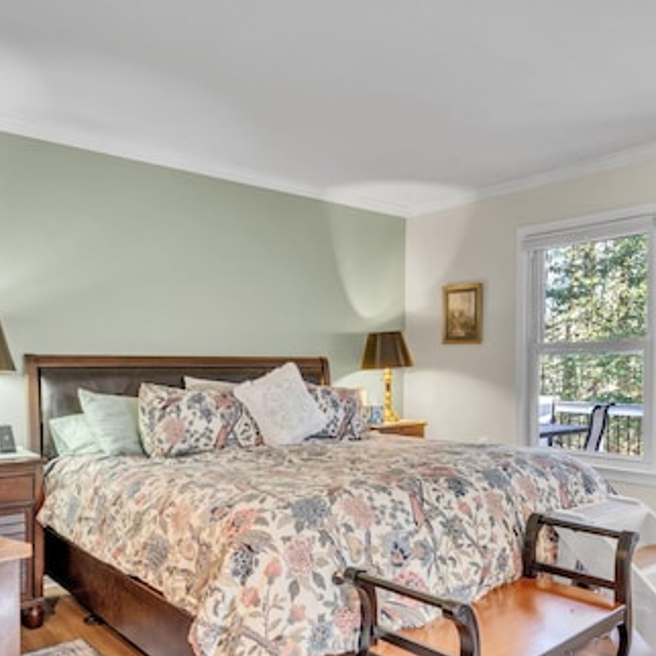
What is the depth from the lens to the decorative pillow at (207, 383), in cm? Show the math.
Opposite edges: (183, 379), (236, 386)
True span across the line of sight: about 31.6 cm
Span in the image = sqrt((236 - 183)^2 + (386 - 379)^2) = 53 px
Focal length: about 670 px
Depth = focal length * true span / span in the image = 670 * 31.6 / 53 = 399.5 cm
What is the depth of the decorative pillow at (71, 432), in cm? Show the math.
Opposite edges: (48, 420), (101, 452)
True span across the line of sight: about 31.8 cm
Span in the image = sqrt((101 - 48)^2 + (452 - 420)^2) = 62 px
Depth = focal length * true span / span in the image = 670 * 31.8 / 62 = 343.6 cm
